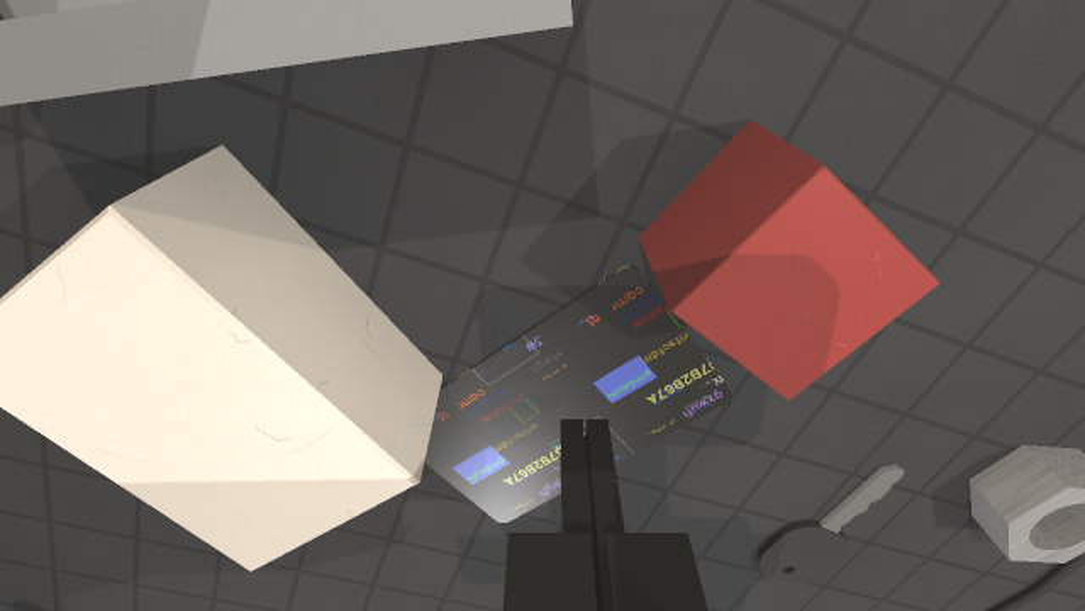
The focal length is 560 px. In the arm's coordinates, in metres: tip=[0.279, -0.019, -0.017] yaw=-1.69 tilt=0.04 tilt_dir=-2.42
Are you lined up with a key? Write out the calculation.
Key: at (823, 538)
Going straight down, the gripper lands at: (579, 404)
Offset right in the picture ≈ 0.084 m
Offset up in the picture ≈ -0.058 m
Picture right, in the arm's axes = (cos(yaw), sin(yaw)) = (cos(-1.69), sin(-1.69)) = (-0.119, -0.993)
Picture up, in the arm's axes = (-sin(yaw), cos(yaw)) = (0.993, -0.119)
Move = offset right × picture right + offset up × picture up = 0.084 × (-0.119, -0.993) + (-0.058) × (0.993, -0.119) = (-0.068, -0.077) m
Goal = tip + move = (0.279, -0.019) + (-0.068, -0.077) = (0.211, -0.096) m
Distance to move = √((-0.068)² + (-0.077)²) = 0.103 m
Lined up (within 0.02 m)? 0.103 ≥ 0.02, so no
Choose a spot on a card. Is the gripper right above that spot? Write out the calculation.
Card: at (570, 375)
Going straight down, the gripper lands at: (579, 404)
Offset right in the picture ≈ -0.002 m
Offset up in the picture ≈ 0.010 m
Picture right, in the arm's axes = (cos(yaw), sin(yaw)) = (cos(-1.69), sin(-1.69)) = (-0.119, -0.993)
Picture up, in the arm's axes = (-sin(yaw), cos(yaw)) = (0.993, -0.119)
Move = offset right × picture right + offset up × picture up = -0.002 × (-0.119, -0.993) + 0.010 × (0.993, -0.119) = (0.010, 0.001) m
Goal = tip + move = (0.279, -0.019) + (0.010, 0.001) = (0.289, -0.018) m
Distance to move = √(0.010² + 0.001²) = 0.010 m
Lined up (within 0.02 m)? 0.010 < 0.02, so yes
